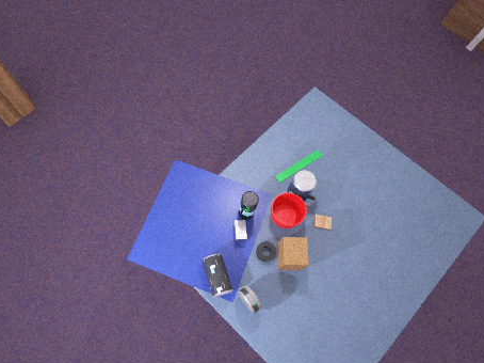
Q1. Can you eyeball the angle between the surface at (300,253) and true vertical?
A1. 90 degrees

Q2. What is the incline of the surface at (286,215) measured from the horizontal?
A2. 0 degrees

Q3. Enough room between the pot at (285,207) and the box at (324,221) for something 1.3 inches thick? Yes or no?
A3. Yes

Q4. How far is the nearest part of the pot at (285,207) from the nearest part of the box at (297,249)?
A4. 1.7 inches

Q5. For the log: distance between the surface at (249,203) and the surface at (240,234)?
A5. 4.9 inches

